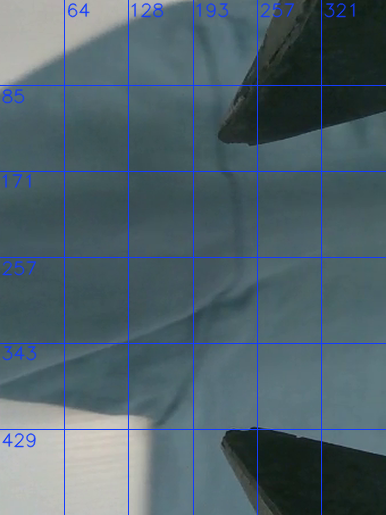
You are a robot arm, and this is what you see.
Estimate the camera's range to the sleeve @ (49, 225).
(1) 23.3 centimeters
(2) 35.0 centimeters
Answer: 1
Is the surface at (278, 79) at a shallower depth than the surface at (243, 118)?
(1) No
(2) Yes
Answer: 2
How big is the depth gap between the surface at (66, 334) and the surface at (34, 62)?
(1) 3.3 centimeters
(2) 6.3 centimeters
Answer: 1
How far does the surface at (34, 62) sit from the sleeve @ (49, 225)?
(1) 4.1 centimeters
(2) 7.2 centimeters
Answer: 2
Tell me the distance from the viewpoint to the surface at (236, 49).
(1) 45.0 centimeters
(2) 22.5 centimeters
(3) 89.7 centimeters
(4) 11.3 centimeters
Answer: 2
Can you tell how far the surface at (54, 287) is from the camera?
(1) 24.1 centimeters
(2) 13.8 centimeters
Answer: 1
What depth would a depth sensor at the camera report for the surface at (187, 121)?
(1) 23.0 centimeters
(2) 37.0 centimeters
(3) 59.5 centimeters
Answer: 1
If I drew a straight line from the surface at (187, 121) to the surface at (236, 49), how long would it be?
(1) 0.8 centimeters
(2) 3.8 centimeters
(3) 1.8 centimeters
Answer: 2
